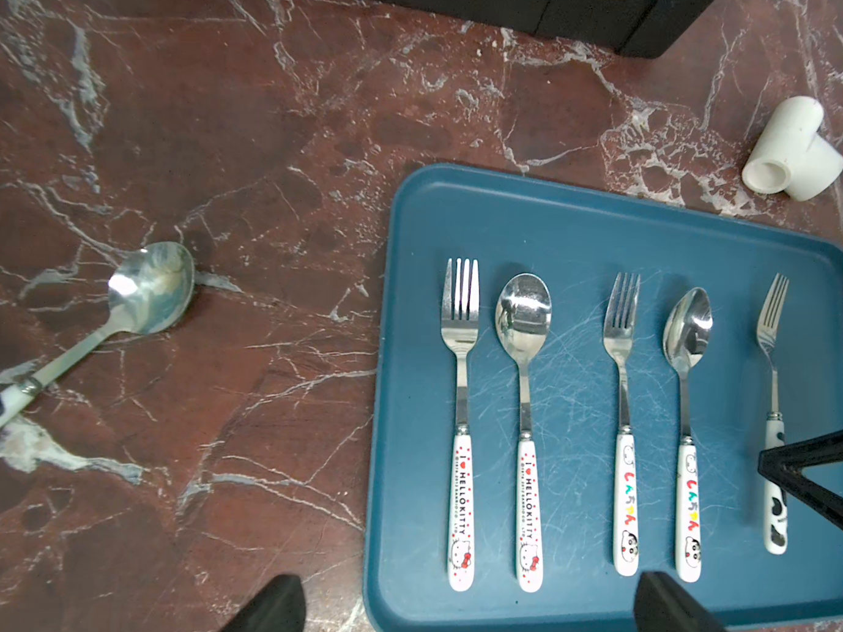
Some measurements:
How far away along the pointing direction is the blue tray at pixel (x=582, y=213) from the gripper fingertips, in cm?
23.8 centimeters.
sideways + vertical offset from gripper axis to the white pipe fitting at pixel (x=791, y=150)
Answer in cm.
24.0 centimeters to the right; 7.9 centimeters up.
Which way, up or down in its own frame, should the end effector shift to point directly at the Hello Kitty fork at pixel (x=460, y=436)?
Down.
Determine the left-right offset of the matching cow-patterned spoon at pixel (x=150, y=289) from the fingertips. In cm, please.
15.5 centimeters to the left.
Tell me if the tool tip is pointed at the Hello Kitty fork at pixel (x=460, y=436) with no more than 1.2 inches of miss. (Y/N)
N.
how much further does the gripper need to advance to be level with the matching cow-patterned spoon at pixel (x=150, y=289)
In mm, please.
130 millimeters.
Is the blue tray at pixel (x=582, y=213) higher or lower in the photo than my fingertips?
Higher.
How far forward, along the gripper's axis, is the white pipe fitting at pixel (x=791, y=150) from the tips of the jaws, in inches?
10.9 inches.
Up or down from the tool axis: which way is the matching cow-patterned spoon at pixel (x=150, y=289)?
Up.
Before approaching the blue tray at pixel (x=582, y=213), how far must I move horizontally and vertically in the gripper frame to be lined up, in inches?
3.1 inches to the right; 1.6 inches up.
